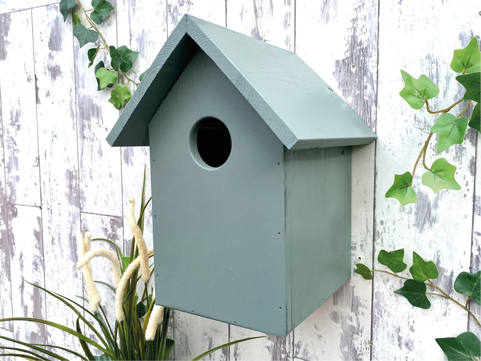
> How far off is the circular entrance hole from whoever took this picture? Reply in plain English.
644 millimetres, roughly.
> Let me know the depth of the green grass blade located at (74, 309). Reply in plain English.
643 millimetres, roughly.
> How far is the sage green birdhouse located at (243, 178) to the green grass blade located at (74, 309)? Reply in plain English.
Best guess: 226 millimetres.
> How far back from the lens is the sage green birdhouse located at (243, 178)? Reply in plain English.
533 millimetres, roughly.
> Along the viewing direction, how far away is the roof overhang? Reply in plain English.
That's 504 millimetres.
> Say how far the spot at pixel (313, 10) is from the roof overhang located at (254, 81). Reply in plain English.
155 millimetres or so.
